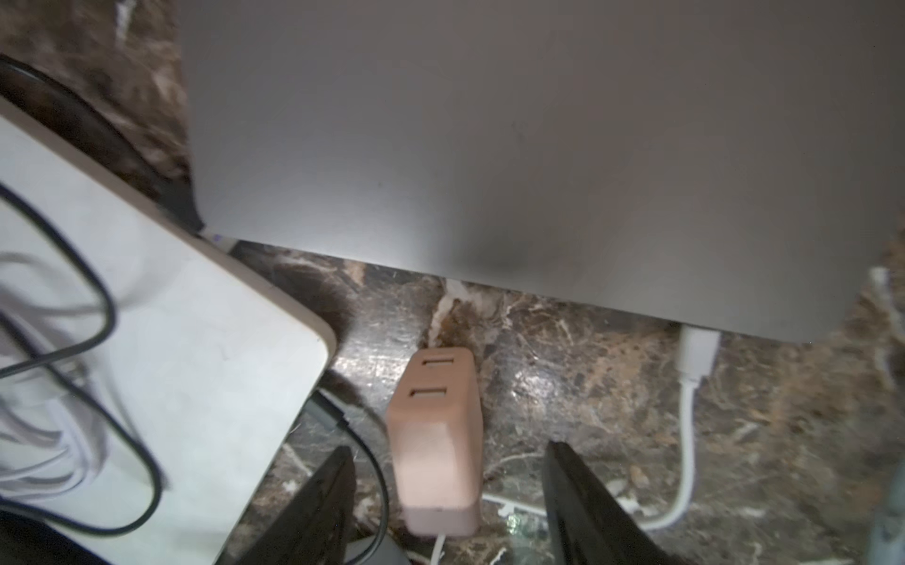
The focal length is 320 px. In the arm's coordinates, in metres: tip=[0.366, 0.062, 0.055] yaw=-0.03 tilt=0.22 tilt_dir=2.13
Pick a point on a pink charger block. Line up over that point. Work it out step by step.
Pink charger block: at (435, 440)
Going straight down, the gripper lands at: (452, 460)
Gap right in the picture ≈ -0.005 m
Gap up in the picture ≈ 0.006 m
Picture right, in the arm's axes = (cos(yaw), sin(yaw)) = (cos(-0.03), sin(-0.03)) = (1.000, -0.030)
Picture up, in the arm's axes = (-sin(yaw), cos(yaw)) = (0.030, 1.000)
Move = gap right × picture right + gap up × picture up = -0.005 × (1.000, -0.030) + 0.006 × (0.030, 1.000) = (-0.005, 0.006) m
Target = tip + move = (0.366, 0.062) + (-0.005, 0.006) = (0.361, 0.068) m
Length of the move = √((-0.005)² + 0.006²) = 0.008 m
Lined up already (within 0.02 m)? 0.008 < 0.02, so yes
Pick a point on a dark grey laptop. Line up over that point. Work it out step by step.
Dark grey laptop: at (538, 146)
Going straight down, the gripper lands at: (452, 460)
Gap right in the picture ≈ 0.021 m
Gap up in the picture ≈ 0.085 m
Picture right, in the arm's axes = (cos(yaw), sin(yaw)) = (cos(-0.03), sin(-0.03)) = (1.000, -0.030)
Picture up, in the arm's axes = (-sin(yaw), cos(yaw)) = (0.030, 1.000)
Move = gap right × picture right + gap up × picture up = 0.021 × (1.000, -0.030) + 0.085 × (0.030, 1.000) = (0.024, 0.084) m
Target = tip + move = (0.366, 0.062) + (0.024, 0.084) = (0.390, 0.146) m
Length of the move = √(0.024² + 0.084²) = 0.087 m
Lined up already (within 0.02 m)? 0.087 ≥ 0.02, so no
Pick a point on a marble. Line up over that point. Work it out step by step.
Marble: at (588, 392)
Going straight down, the gripper lands at: (452, 460)
Gap right in the picture ≈ 0.051 m
Gap up in the picture ≈ 0.000 m
Picture right, in the arm's axes = (cos(yaw), sin(yaw)) = (cos(-0.03), sin(-0.03)) = (1.000, -0.030)
Picture up, in the arm's axes = (-sin(yaw), cos(yaw)) = (0.030, 1.000)
Move = gap right × picture right + gap up × picture up = 0.051 × (1.000, -0.030) + 0.000 × (0.030, 1.000) = (0.051, -0.002) m
Target = tip + move = (0.366, 0.062) + (0.051, -0.002) = (0.417, 0.060) m
Length of the move = √(0.051² + (-0.002)²) = 0.051 m
Lined up already (within 0.02 m)? 0.051 ≥ 0.02, so no
